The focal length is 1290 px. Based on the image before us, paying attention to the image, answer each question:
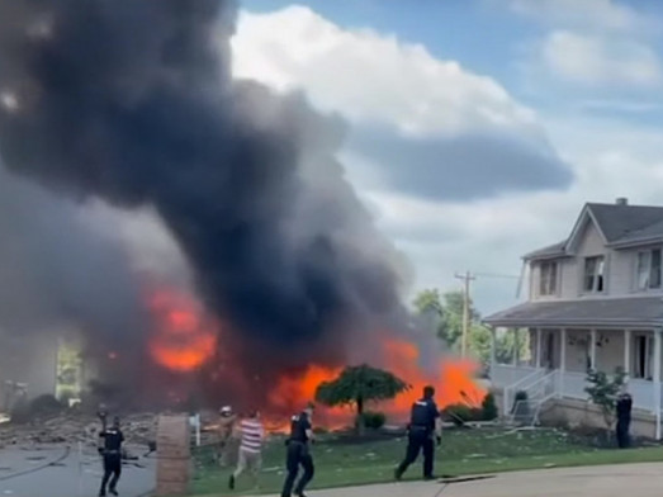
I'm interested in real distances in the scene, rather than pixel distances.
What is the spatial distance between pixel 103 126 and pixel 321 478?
81.7 feet

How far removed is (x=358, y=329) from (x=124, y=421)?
9.29 m

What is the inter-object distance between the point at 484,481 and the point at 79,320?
3306 cm

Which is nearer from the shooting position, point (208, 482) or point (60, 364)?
point (208, 482)

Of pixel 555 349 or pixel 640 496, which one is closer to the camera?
pixel 640 496

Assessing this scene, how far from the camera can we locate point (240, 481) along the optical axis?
2374 cm

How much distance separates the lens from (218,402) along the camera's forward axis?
151 ft

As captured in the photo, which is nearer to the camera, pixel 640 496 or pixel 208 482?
pixel 640 496

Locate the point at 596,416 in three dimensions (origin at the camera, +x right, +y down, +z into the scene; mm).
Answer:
(6977, 4424, 34028)

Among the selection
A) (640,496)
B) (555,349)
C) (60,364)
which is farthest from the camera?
(60,364)

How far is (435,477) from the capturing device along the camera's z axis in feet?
65.4

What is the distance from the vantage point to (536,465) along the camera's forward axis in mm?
21498

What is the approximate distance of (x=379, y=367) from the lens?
45141 millimetres

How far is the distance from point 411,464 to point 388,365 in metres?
24.6

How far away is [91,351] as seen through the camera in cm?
5002

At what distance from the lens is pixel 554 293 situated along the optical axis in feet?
144

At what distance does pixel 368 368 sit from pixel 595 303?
25.0 feet

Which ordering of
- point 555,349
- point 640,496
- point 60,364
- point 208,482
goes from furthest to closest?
point 60,364 > point 555,349 > point 208,482 > point 640,496

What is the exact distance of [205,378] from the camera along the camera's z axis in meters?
46.7

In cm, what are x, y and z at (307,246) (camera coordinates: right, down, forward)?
(-89, -7, 4762)

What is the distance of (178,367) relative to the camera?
4761cm

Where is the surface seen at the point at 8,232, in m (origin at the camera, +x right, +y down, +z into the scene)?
(-12.92, -0.63, 51.46)

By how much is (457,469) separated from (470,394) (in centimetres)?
2313
